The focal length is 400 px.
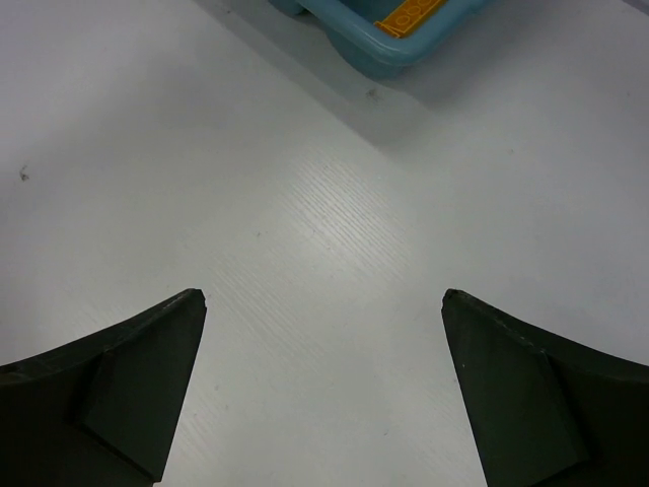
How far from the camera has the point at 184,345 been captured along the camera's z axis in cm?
13.2

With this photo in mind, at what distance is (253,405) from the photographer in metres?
0.318

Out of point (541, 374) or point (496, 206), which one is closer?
point (541, 374)

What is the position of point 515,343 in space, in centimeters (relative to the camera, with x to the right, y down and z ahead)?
(4.5, 2.3, 9.1)

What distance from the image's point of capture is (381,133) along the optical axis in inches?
14.95

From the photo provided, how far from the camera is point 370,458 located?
0.988 feet

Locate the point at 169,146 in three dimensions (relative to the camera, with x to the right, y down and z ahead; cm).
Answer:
(-14.9, -9.4, 39.2)

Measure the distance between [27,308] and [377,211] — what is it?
1.068ft

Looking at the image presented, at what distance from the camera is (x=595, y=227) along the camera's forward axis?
340mm

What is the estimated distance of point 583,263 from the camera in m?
0.332

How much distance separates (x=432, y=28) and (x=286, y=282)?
0.759 ft

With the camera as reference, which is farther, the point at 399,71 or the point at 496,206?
the point at 399,71

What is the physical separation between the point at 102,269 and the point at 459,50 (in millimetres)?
405

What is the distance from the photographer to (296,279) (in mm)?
345

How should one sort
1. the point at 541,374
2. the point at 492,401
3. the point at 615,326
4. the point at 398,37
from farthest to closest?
the point at 398,37, the point at 615,326, the point at 492,401, the point at 541,374

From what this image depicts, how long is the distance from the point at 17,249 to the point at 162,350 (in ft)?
1.158

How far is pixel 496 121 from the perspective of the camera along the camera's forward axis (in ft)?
1.232
